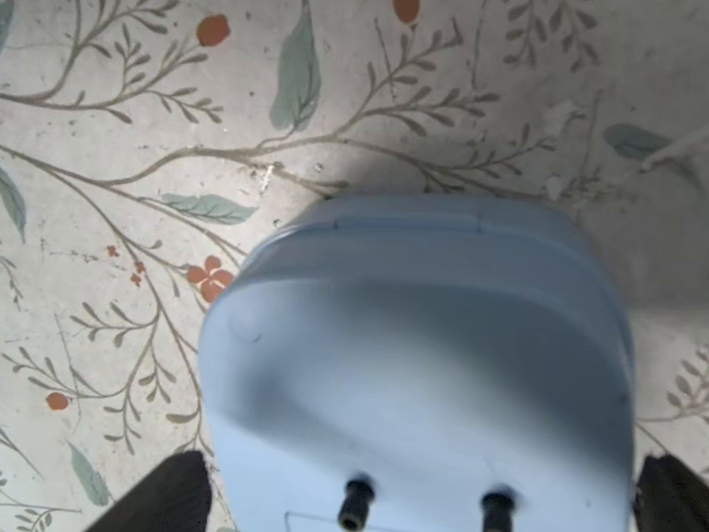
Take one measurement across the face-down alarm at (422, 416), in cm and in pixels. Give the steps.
Actual size ~ 8.7 cm
Endpoints: (205, 403), (634, 429)
Apparent size = sqrt((634 - 205)**2 + (429 - 403)**2) = 430 px
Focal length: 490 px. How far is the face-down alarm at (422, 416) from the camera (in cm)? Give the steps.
Distance = focal length * actual size / apparent size = 490 * 8.7 / 430 = 9.9 cm
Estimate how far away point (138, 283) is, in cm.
15.6
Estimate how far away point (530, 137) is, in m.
0.11
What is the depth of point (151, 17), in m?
0.12
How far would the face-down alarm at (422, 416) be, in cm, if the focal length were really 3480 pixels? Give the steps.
Distance = focal length * actual size / apparent size = 3480 * 8.7 / 430 = 70.4 cm
